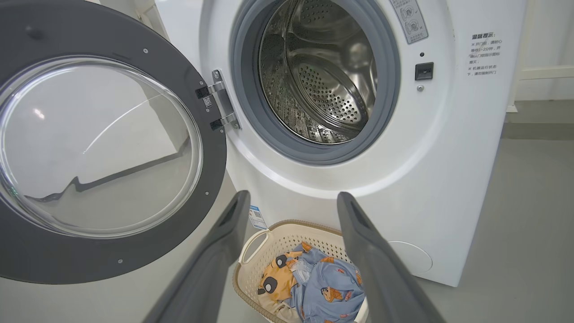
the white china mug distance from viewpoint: not visible
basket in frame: yes
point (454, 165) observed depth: 12.2in
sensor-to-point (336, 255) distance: 20.4in
